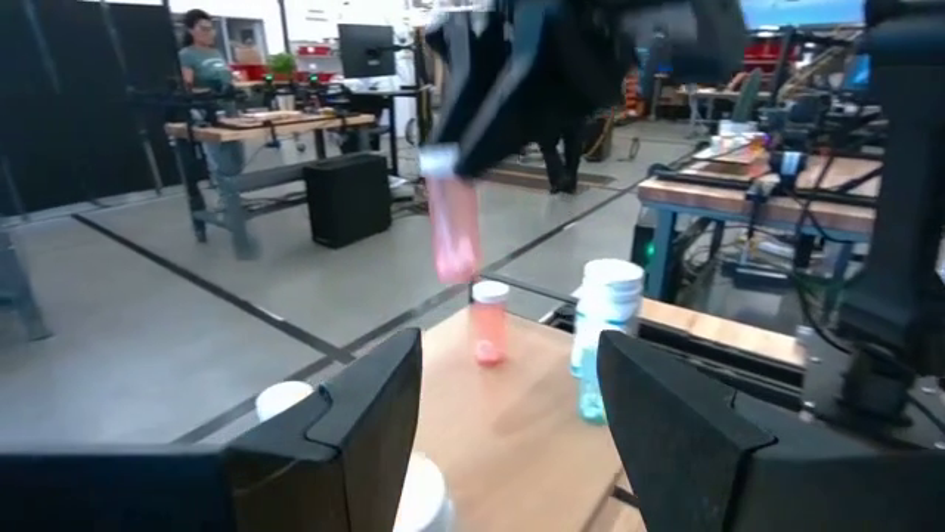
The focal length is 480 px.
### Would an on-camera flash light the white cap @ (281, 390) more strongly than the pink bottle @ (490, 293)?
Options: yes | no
yes

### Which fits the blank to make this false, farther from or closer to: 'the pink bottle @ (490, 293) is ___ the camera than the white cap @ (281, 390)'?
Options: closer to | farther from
closer to

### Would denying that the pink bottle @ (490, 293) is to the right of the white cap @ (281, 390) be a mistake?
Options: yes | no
yes

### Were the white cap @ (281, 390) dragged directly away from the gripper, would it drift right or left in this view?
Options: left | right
left

